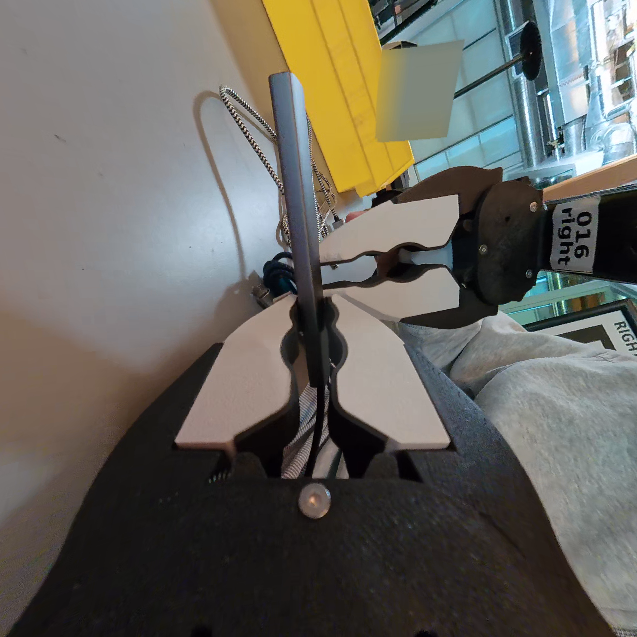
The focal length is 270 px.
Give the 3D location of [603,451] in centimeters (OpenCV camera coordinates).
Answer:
(24.9, 11.6, 23.3)

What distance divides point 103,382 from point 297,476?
110mm

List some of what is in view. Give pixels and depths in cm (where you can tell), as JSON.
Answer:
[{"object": "thin grey metal slab", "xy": [291, 172], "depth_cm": 9.8}, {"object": "braided cable", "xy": [247, 133]}, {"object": "white table", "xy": [103, 206], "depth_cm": 10.0}, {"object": "yellow bin", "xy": [344, 86], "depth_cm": 30.9}, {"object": "dark blue cable", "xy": [279, 272]}]

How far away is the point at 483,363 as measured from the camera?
36.7 centimetres

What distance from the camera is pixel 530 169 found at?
4.872m

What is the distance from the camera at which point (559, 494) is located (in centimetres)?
22.1

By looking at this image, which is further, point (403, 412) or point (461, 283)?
point (461, 283)

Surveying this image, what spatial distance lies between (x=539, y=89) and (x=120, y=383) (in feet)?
21.017

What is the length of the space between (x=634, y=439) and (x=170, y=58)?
1.466ft

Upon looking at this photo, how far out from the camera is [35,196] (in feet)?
0.273

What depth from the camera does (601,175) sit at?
83.45 inches

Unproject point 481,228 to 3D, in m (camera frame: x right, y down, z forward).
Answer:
(0.094, -0.052, 0.154)

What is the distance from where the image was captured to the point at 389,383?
7.9 centimetres

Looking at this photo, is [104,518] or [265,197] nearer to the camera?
[104,518]

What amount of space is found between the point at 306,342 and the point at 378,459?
72 mm

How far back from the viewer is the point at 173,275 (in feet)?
0.386

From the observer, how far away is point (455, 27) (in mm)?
4794

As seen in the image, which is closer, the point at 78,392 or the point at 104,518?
the point at 104,518
